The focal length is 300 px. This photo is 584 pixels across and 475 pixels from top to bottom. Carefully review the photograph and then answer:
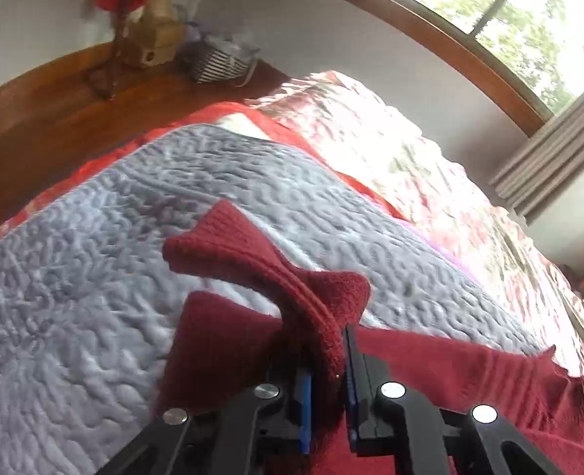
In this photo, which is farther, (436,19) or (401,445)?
(436,19)

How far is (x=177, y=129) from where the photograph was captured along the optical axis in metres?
0.480

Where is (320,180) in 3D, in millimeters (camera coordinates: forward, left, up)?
(377, -36, 73)

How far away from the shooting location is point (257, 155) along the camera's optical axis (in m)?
0.370

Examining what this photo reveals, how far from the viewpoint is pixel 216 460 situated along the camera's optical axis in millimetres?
50

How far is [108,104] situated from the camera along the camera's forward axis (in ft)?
4.477

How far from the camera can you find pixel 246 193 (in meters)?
0.308

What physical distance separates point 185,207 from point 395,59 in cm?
163.4

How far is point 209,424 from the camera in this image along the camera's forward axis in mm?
67

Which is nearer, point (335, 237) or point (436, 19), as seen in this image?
point (335, 237)

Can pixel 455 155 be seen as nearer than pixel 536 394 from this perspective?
No

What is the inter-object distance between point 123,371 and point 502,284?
1.058 m

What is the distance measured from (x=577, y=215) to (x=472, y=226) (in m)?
1.096

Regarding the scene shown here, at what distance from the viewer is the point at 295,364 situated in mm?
92

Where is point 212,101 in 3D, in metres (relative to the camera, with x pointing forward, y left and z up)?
(1.661, 0.513, 0.842)

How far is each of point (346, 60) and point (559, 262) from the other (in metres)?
1.953

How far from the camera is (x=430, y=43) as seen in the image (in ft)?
4.113

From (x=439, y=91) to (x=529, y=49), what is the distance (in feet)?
2.145

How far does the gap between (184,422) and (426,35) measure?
1.824 metres

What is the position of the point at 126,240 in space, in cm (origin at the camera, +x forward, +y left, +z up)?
(28.1, 17.8, -0.1)

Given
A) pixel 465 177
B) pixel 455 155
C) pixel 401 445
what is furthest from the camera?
pixel 455 155

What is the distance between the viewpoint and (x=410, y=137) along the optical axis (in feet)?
3.478

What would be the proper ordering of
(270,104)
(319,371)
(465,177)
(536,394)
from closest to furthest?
(319,371), (536,394), (270,104), (465,177)
